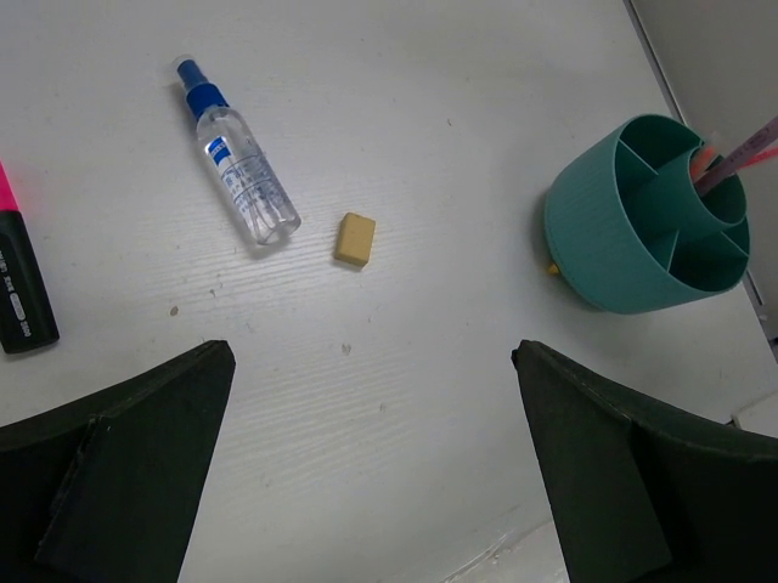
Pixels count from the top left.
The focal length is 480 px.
[request] If the photo were rotated 90 degrees counterclockwise, would the tan eraser at (355, 237) appear below or above the pink-capped highlighter at (28, 327)? Return JSON.
[reply] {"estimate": "above"}
[request] For someone standing opposite the camera and facing it, is the tan eraser at (355, 237) to their left or right of the pink-capped highlighter at (28, 327)? Return JSON.
[reply] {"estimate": "left"}
